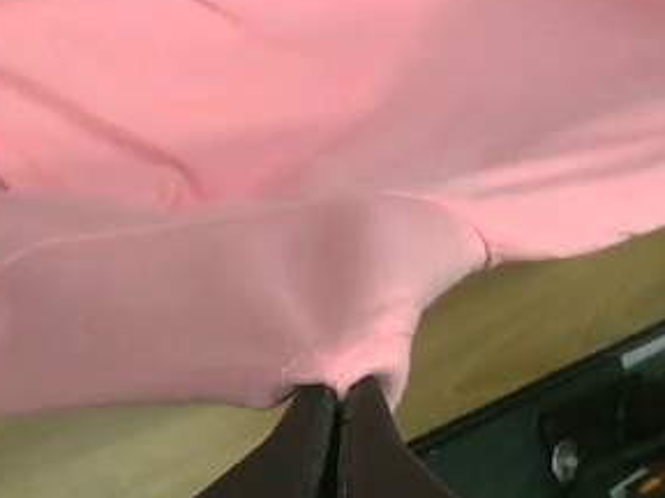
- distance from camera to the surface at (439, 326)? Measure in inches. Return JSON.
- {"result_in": 21.4}
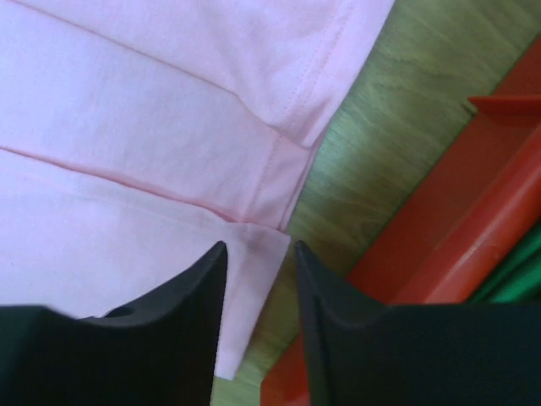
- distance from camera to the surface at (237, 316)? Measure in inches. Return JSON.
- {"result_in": 7.6}
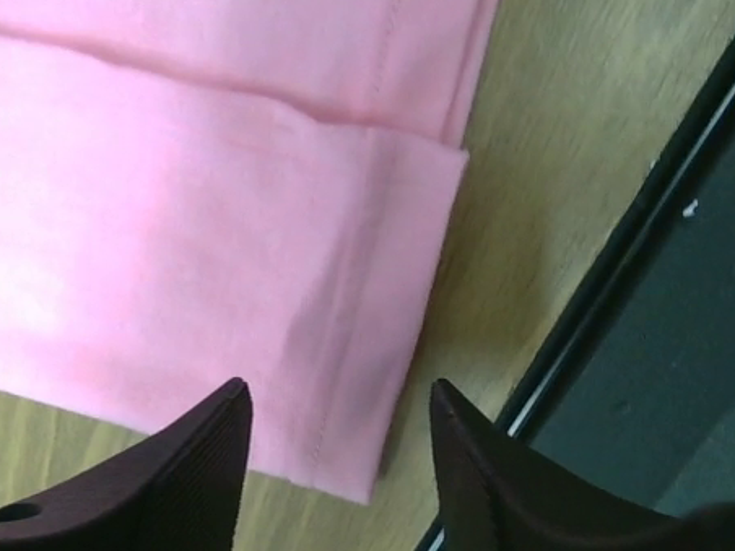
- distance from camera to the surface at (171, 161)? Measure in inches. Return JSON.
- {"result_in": 6.4}
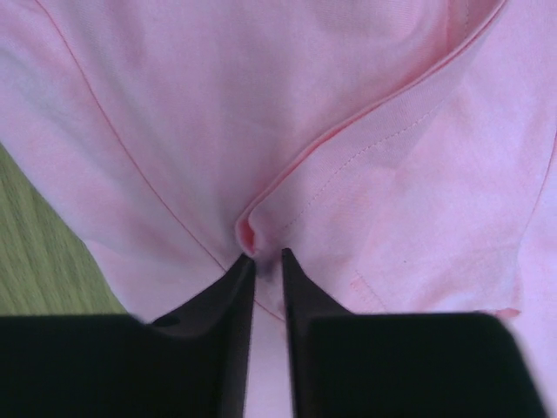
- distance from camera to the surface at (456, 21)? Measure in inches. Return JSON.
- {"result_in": 4.9}
